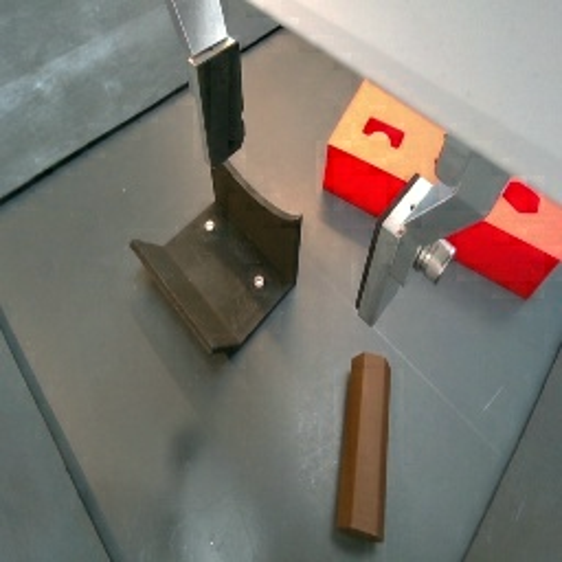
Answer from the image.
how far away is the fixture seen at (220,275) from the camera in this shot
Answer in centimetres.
33.9
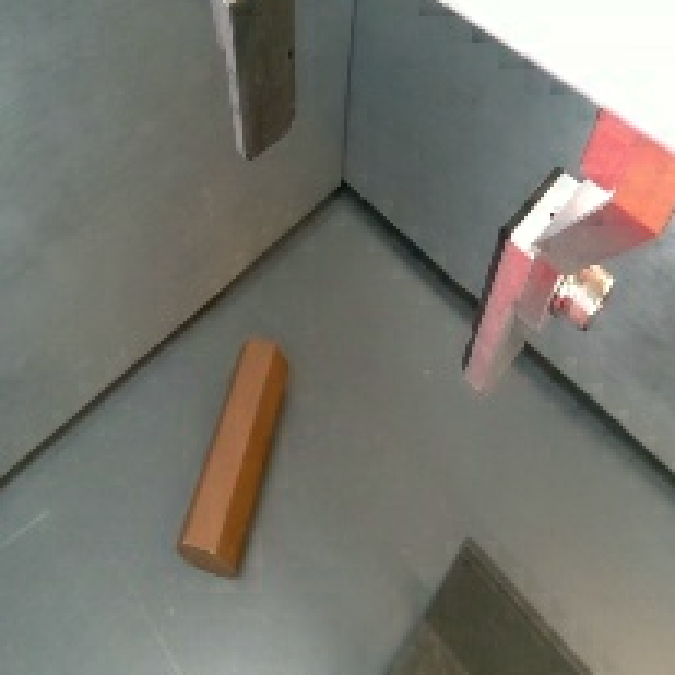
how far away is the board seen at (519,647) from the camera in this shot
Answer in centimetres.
23.5
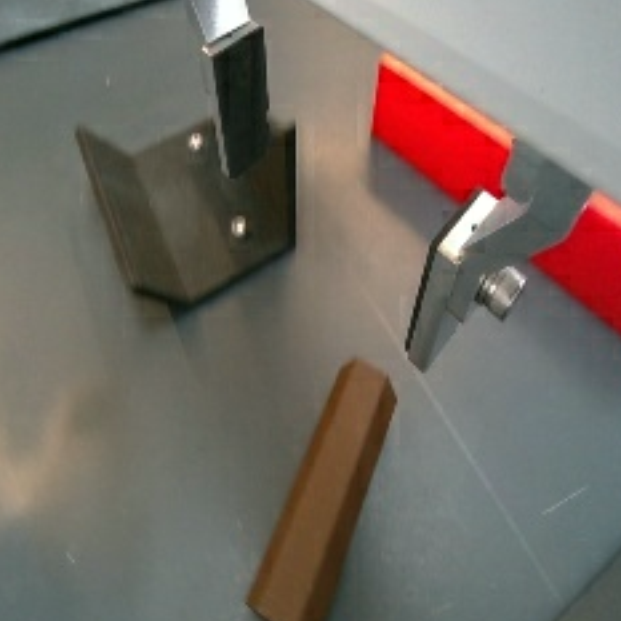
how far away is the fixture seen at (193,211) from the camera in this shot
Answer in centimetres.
28.8
